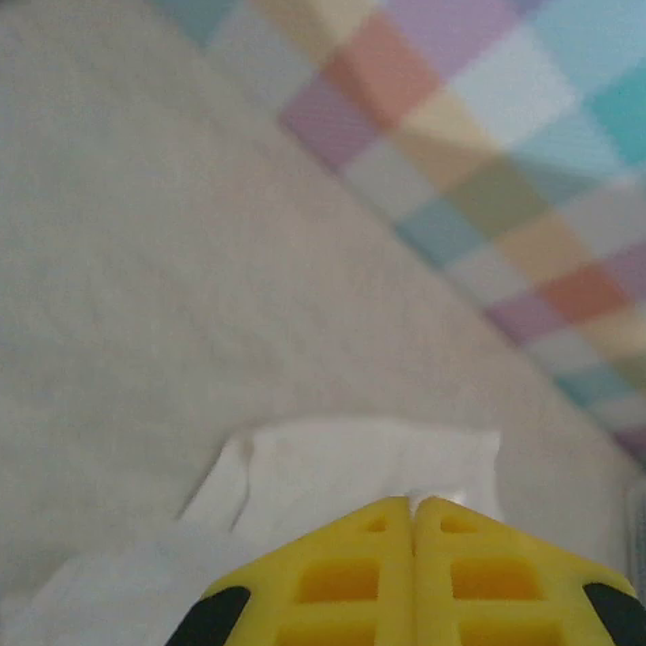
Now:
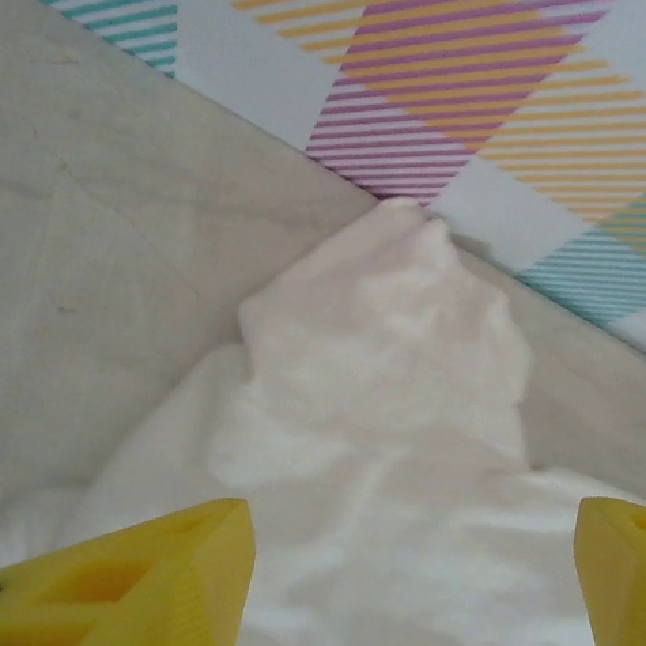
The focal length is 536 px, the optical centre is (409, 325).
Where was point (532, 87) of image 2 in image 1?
[419, 103]
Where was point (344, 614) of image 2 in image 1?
[282, 374]
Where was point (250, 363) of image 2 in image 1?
[238, 222]
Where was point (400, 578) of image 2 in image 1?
[314, 365]
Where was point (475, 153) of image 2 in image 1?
[382, 135]
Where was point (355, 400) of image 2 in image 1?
[295, 262]
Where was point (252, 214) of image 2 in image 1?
[243, 141]
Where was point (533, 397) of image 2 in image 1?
[394, 294]
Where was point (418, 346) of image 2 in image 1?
[331, 244]
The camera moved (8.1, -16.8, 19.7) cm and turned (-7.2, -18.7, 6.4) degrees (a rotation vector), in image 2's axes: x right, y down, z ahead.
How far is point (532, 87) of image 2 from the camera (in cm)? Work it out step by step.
In image 1: (419, 103)
Lens distortion: small
With the camera's turn undone = (419, 103) rotated by (7.2, 18.7, -6.4) degrees = (575, -7)
Parallax in y = -7 - 87 = -94 px
Pixels from centre = -7 - 325 = -332 px
Depth = (focal length × move down - pixels from centre × move ahead) / parallax = (536 × (-16.8) - (-332) × 19.7) / (-94) = (-9004.8 - (-6540.4)) / (-94) = -2464.4 / (-94) = 26.2 cm
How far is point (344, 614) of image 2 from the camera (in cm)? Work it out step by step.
In image 1: (282, 374)
Lens distortion: small
With the camera's turn undone = (282, 374) rotated by (7.2, 18.7, -6.4) degrees = (462, 310)
Parallax in y = 310 - 614 = -304 px
Pixels from centre = 310 - 325 = -15 px
Depth = (focal length × move down - pixels from centre × move ahead) / parallax = (536 × (-16.8) - (-15) × 19.7) / (-304) = (-9004.8 - (-295.5)) / (-304) = -8709.3 / (-304) = 28.6 cm
